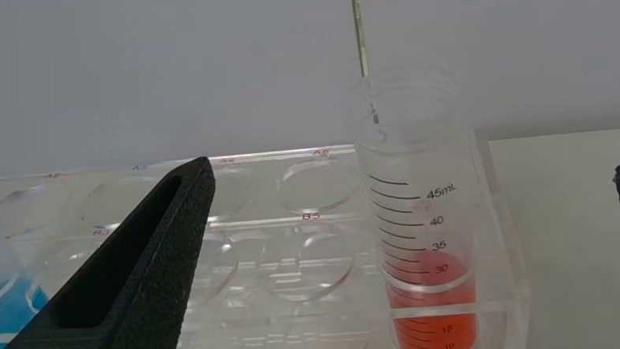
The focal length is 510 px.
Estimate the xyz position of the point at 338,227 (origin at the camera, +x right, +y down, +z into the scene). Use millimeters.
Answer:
(15, 27, 259)

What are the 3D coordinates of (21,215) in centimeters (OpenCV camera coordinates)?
(-14.8, 2.1, 28.5)

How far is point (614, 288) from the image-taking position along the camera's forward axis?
0.722ft

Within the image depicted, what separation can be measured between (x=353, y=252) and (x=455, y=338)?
0.292ft

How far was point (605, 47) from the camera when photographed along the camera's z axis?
27.9 cm

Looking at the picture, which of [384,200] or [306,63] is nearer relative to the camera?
[384,200]

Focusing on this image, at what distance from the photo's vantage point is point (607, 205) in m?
0.263

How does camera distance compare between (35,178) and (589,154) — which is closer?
(589,154)

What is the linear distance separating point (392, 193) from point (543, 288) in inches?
5.81

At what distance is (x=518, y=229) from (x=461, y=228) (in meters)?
0.148

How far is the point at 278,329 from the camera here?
0.748ft

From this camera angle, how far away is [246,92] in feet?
1.035

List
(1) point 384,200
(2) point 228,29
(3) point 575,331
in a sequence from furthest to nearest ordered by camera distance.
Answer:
(2) point 228,29
(3) point 575,331
(1) point 384,200

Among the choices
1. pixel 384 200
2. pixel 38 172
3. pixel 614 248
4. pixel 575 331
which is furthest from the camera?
pixel 38 172

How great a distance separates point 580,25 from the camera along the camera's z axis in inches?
10.71

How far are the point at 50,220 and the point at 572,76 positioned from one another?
0.303 metres

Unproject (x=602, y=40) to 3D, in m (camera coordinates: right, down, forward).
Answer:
(0.169, -0.077, 0.277)

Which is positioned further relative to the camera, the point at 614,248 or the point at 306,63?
the point at 306,63

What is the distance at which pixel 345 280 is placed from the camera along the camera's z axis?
0.767ft

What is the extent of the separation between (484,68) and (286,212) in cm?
14.3

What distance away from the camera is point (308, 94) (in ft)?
1.025

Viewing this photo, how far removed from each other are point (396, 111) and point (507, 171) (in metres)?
0.077

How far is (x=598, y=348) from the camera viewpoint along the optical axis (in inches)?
7.80
